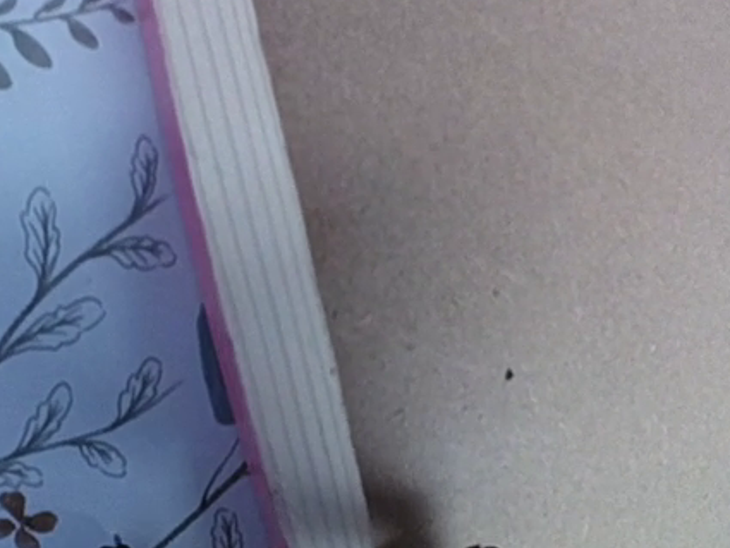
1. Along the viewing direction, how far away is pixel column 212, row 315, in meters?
0.093 meters.
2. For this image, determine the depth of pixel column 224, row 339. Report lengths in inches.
3.6 inches.
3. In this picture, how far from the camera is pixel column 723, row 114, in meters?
0.150 meters.
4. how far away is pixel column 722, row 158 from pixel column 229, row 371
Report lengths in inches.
5.9 inches.
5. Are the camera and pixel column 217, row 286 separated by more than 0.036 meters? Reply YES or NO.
YES.
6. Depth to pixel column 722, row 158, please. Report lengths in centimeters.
15.2 centimeters.
